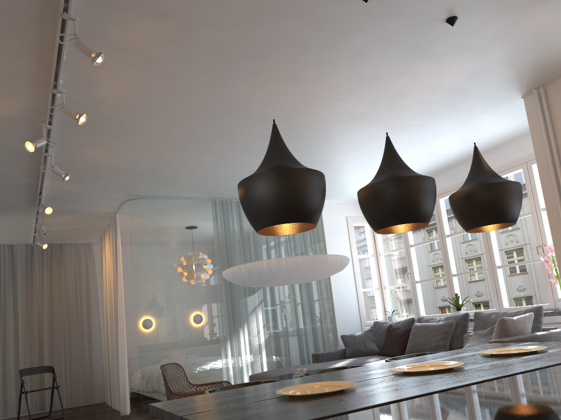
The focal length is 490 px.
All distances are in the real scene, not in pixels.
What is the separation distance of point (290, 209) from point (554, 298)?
170 inches

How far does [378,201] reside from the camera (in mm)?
2460

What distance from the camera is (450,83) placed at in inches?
162

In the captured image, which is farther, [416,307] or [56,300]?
[56,300]

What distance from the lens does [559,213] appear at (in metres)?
4.20

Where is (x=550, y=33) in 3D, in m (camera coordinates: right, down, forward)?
(1.90, -1.24, 3.53)

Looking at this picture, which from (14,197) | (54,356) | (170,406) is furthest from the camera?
(54,356)

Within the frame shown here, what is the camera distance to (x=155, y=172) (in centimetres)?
541

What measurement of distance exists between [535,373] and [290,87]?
11.4 ft

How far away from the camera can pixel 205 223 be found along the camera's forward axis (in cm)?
650

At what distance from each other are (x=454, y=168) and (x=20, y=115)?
5019mm

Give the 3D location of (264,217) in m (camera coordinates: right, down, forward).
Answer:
(-0.07, 0.03, 2.12)

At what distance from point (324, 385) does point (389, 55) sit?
95.3 inches

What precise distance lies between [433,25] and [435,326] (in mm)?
3570

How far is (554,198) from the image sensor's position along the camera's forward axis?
13.9 feet

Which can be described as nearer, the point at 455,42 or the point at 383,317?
the point at 455,42

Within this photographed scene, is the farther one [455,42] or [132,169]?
[132,169]

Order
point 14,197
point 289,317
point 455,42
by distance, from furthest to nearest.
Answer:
1. point 289,317
2. point 14,197
3. point 455,42

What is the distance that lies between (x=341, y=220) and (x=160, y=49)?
16.0 feet

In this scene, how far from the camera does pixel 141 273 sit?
5.93m

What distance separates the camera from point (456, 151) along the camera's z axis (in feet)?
19.4

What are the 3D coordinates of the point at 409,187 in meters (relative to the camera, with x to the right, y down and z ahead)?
(0.64, -0.11, 2.41)

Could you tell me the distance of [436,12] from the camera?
314cm
